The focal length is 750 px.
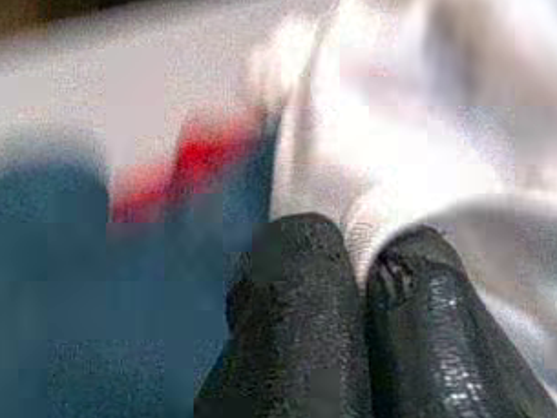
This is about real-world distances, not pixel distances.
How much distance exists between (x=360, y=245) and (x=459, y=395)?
2.7 centimetres

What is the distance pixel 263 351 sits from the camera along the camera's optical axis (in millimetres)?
67

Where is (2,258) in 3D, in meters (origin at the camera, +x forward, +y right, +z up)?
(0.254, -0.093, -0.017)

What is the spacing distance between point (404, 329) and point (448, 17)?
0.14m

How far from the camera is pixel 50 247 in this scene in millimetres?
252

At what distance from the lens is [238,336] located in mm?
73

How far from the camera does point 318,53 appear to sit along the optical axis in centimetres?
19.4

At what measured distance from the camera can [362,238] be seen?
87 mm

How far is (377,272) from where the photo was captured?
0.08 meters

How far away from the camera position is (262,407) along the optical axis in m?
0.06

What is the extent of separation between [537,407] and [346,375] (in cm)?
1.7

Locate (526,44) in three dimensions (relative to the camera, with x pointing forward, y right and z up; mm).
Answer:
(183, 61, 41)

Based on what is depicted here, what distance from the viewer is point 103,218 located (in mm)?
274

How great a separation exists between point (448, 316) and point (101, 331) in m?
0.15

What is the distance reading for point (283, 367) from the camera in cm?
6.4

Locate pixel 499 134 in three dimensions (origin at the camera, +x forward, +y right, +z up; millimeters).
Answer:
(176, 52, 18)

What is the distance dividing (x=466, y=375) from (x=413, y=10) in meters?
0.15
